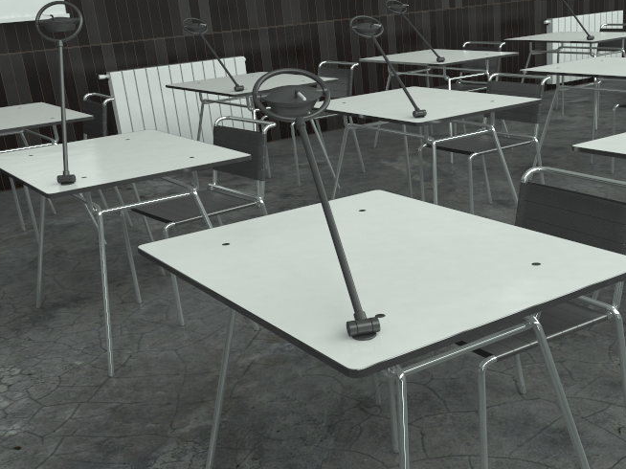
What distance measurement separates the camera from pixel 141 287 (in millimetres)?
3721

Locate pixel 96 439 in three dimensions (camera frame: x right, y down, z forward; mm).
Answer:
(-625, 594, 2486)

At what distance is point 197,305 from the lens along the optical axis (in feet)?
11.3

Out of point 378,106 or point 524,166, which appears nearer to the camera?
point 378,106

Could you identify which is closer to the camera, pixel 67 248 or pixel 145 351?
pixel 145 351

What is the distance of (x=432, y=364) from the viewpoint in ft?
5.07

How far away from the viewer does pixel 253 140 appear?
3.34 meters

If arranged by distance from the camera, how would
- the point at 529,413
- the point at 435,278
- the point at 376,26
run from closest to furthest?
the point at 435,278 < the point at 529,413 < the point at 376,26

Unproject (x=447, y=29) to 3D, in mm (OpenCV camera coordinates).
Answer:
(1206, -1838, 7583)

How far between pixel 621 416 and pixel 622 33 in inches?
192

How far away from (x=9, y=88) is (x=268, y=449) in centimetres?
417

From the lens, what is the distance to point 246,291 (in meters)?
1.64

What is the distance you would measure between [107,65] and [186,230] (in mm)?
2044

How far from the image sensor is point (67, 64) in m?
5.91

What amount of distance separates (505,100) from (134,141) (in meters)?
1.59

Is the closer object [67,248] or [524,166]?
[67,248]

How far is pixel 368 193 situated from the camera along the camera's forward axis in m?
2.29

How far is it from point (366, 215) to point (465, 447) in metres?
0.70

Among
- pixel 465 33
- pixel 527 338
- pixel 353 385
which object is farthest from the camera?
pixel 465 33

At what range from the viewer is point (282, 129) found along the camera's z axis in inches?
272

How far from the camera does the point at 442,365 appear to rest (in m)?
2.73

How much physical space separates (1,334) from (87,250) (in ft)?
3.44

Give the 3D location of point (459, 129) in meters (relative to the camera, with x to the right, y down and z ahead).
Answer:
(1.17, -0.84, 6.73)
